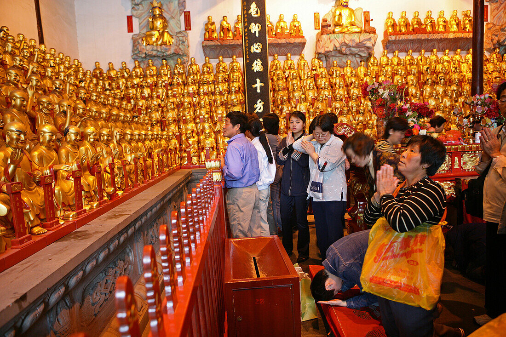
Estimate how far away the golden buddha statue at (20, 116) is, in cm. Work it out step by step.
Endpoints: (17, 89), (29, 140)
True size ≈ 32.8 cm
Size in the image = √((29 - 17)² + (140 - 89)²) = 52 px
Focal length ≈ 310 px
Distance = focal length · true size / size in the image = 310 · 32.8 / 52 = 195.5 cm
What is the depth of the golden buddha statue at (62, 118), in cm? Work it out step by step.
Endpoints: (68, 100), (59, 131)
True size ≈ 28.8 cm
Size in the image = √((68 - 59)² + (131 - 100)²) = 32 px
Distance = focal length · true size / size in the image = 310 · 28.8 / 32 = 279.0 cm
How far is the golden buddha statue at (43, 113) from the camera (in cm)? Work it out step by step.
Endpoints: (43, 95), (44, 124)
True size ≈ 22.8 cm
Size in the image = √((44 - 43)² + (124 - 95)²) = 29 px
Distance = focal length · true size / size in the image = 310 · 22.8 / 29 = 243.7 cm
